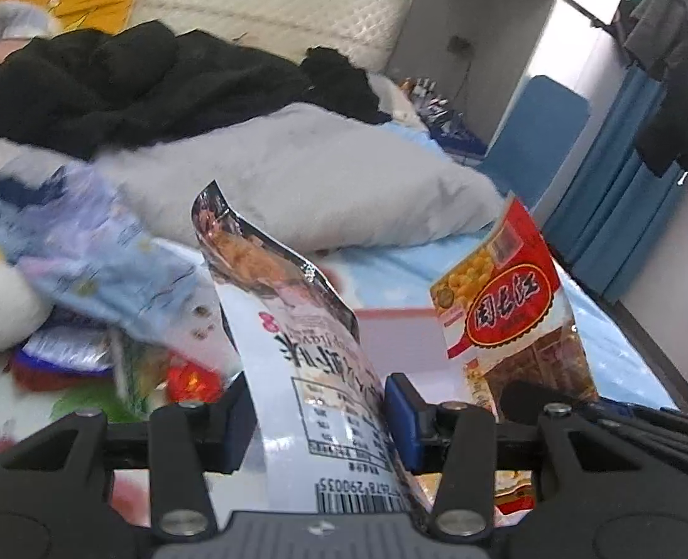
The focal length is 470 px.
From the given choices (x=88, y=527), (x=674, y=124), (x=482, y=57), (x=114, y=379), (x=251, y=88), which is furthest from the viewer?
(x=482, y=57)

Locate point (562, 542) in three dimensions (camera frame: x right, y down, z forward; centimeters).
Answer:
(3.1, 3.6, 5.3)

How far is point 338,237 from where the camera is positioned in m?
0.736

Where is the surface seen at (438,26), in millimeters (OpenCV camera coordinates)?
(464, -1213, 2010)

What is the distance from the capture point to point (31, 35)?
99.6 centimetres

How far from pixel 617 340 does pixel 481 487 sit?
1037 millimetres

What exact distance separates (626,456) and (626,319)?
2.684 meters

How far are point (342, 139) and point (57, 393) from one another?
0.735 metres

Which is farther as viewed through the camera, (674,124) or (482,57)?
(482,57)

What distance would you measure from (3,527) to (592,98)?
2.602m

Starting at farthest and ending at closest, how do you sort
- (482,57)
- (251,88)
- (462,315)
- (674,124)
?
(482,57)
(674,124)
(251,88)
(462,315)

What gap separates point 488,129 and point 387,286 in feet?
5.152

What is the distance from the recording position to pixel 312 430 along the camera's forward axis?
102 millimetres

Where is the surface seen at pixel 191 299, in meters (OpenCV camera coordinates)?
(-0.176, 0.023, 0.526)

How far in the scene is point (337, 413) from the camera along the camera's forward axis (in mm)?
110

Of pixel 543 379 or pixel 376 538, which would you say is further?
pixel 543 379

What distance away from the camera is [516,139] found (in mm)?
1899

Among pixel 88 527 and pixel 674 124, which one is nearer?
pixel 88 527

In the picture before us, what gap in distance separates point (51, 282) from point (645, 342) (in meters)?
2.642

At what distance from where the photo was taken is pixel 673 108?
1.174m

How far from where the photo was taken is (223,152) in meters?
0.759

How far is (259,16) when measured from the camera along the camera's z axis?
5.535 feet

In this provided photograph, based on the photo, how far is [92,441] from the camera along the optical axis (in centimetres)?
7.9
